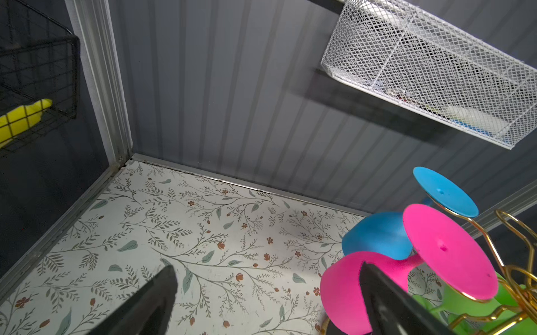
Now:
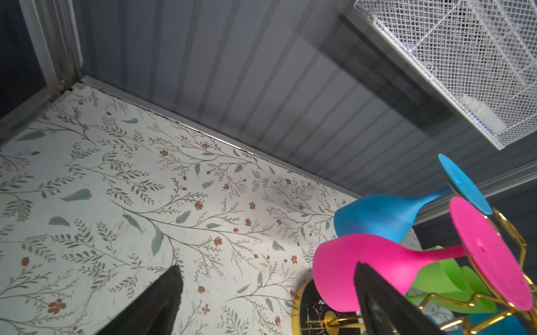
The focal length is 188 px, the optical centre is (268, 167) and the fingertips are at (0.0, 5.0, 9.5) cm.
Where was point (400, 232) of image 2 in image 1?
[401, 247]
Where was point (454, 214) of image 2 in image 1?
[406, 217]
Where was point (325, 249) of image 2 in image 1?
[330, 272]
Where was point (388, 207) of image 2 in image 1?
[386, 224]
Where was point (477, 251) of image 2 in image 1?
[432, 248]
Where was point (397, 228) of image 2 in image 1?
[397, 243]
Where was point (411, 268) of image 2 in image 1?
[397, 277]
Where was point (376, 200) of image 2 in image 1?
[374, 219]
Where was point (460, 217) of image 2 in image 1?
[414, 220]
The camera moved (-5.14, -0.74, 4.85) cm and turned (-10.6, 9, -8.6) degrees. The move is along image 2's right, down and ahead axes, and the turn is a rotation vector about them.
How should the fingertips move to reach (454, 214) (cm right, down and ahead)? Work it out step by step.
Match in image 1: (406, 217)
Lens distortion: small
Without the rotation = (406, 217) rotated by (10.6, -9, 8.6) degrees = (356, 194)
Disparity in x = 356 - 454 = -98 px
Pixels from centre = 356 - 268 = 88 px
Depth = (focal length * move right - pixels from centre * move ahead) / disparity = (188 * (-5.14) - 88 * 4.85) / (-98) = (-966.32 - 426.8) / (-98) = -1393.12 / (-98) = 14.2 cm
Right of the camera ~ 14.1 cm
Down from the camera ~ 3.4 cm
Offset = (right, down, depth) - fingertips = (14.1, 3.4, 14.2) - (0.0, 5.0, 9.5) = (14.1, -1.6, 4.7) cm
If I closed now, would that point be between the fingertips? no
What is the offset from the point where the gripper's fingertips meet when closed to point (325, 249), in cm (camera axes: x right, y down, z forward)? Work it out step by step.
Match in image 1: (330, 272)
Lens distortion: small
Without the rotation = (330, 272) rotated by (10.6, -9, 8.6) degrees = (283, 233)
Disparity in x = 283 - 325 = -42 px
Pixels from centre = 283 - 268 = 15 px
Depth = (focal length * move right - pixels from centre * move ahead) / disparity = (188 * (-5.14) - 15 * 4.85) / (-42) = (-966.32 - 72.75) / (-42) = -1039.07 / (-42) = 24.7 cm
Right of the camera ~ 7.5 cm
Down from the camera ~ 10.2 cm
Offset = (right, down, depth) - fingertips = (7.5, 10.2, 24.7) - (0.0, 5.0, 9.5) = (7.5, 5.2, 15.2) cm
If I closed now, would that point be between the fingertips? no
